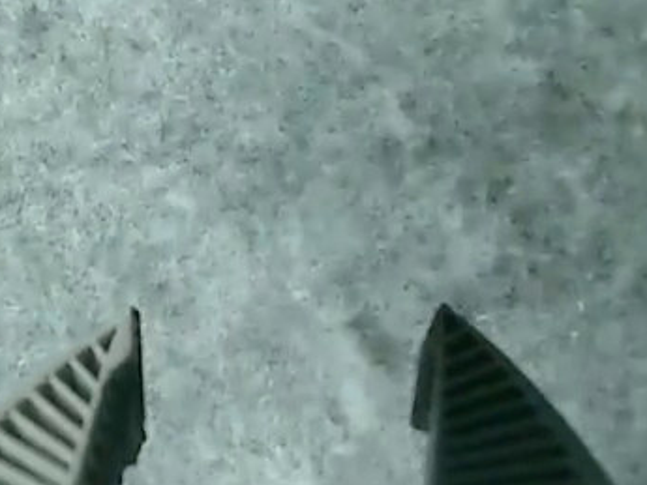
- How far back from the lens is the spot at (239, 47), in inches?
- roughly 6.6in
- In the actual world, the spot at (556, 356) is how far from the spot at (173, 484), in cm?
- roughly 8.1cm
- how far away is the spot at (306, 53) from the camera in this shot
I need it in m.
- roughly 0.166m
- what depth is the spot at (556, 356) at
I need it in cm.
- roughly 16.8cm
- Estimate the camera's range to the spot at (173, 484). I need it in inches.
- roughly 6.9in
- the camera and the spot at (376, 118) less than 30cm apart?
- yep
